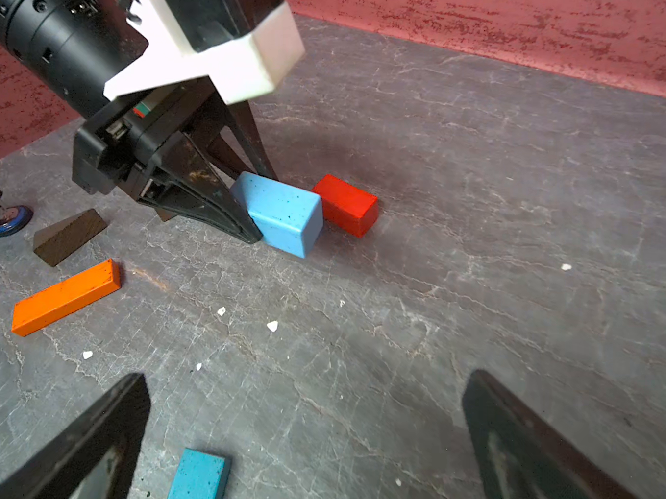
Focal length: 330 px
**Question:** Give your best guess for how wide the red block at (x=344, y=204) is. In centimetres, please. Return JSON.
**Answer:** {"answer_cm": 3.8}

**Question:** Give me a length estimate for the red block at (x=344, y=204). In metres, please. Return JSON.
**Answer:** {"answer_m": 0.066}

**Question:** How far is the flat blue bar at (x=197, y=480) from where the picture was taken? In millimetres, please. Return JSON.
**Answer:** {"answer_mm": 200}

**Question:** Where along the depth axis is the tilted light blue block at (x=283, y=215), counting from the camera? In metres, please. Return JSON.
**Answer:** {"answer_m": 0.193}

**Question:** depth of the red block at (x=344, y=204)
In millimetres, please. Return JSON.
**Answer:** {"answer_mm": 304}

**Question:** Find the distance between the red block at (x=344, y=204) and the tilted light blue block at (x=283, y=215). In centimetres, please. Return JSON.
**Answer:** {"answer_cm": 12.2}

